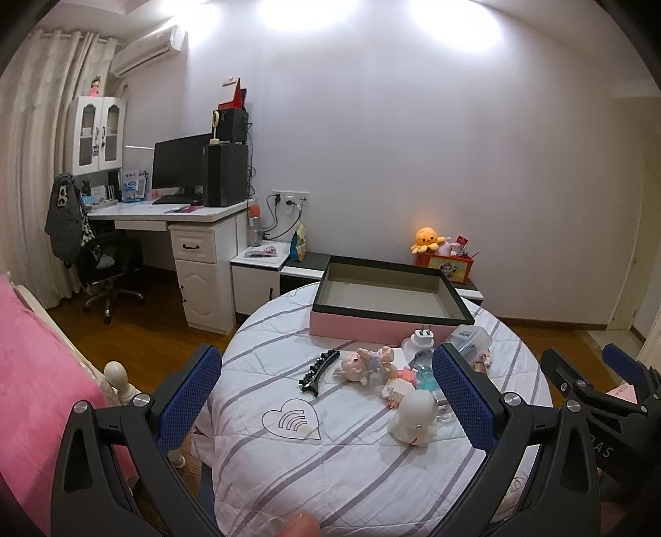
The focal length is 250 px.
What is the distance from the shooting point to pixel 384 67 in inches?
46.81

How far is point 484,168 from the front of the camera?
4.355 feet

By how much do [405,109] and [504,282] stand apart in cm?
142.6

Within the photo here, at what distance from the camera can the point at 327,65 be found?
123.1cm

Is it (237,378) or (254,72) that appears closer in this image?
(237,378)

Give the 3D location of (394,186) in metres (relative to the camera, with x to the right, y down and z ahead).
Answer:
(0.436, -0.532, 1.486)

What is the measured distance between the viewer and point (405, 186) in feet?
4.83

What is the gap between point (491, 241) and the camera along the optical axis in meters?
1.50

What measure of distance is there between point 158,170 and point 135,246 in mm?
602

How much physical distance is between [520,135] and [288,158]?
1636mm

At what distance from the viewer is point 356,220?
63.38 inches

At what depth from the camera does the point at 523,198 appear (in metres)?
1.33

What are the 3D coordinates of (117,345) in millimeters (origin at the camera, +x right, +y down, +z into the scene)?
(-1301, 466, 1156)

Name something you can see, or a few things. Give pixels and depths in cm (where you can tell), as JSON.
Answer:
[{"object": "chair", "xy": [91, 271]}, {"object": "pig doll", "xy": [364, 366], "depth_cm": 31.9}, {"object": "striped quilt", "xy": [331, 455], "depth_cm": 21.9}, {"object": "monitor", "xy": [182, 169], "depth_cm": 145.7}, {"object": "black hair clip", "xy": [318, 370], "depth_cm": 33.1}, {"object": "white plug", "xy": [422, 337], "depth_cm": 35.0}]

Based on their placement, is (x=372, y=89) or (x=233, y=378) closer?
(x=233, y=378)

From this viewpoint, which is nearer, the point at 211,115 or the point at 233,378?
the point at 233,378

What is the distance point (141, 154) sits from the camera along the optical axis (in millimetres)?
1622

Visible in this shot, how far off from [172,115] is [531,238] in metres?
2.92
